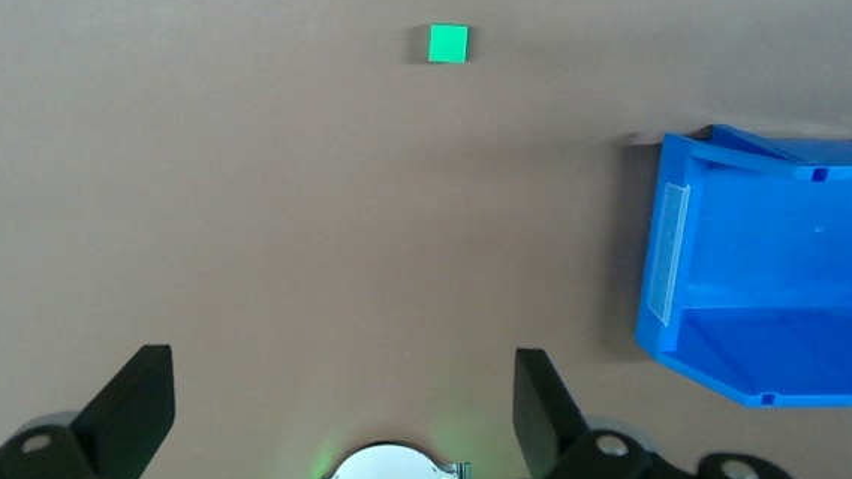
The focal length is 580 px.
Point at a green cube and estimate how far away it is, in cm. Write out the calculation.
Position in the image: (448, 39)
Opposite edges: (428, 43), (467, 43)
Size in pixels = 467 - 428 = 39 px
Physical size ~ 3.9 cm
Depth = focal length * physical size / size in pixels = 580 * 3.9 / 39 = 58.0 cm
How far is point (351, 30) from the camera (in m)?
0.60
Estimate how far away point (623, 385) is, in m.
0.70
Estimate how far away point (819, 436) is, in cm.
72.0
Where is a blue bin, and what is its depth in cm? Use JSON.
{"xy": [747, 298], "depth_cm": 67.6}
